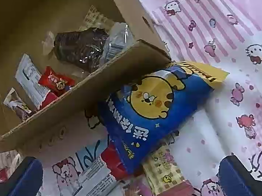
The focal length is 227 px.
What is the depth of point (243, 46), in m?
0.17
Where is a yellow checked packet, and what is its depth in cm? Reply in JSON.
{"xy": [169, 177], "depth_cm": 17.9}
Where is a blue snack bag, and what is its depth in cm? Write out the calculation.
Position in the image: (150, 108)
Endpoints: (129, 84), (176, 130)
Size in pixels = sqrt((176 - 129)^2 + (130 - 84)^2) = 66 px
Physical size ≈ 5.4 cm
Distance from the camera = focal length * physical size / size in pixels = 227 * 5.4 / 66 = 18.6 cm
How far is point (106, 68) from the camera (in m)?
0.15
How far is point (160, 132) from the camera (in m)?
0.18
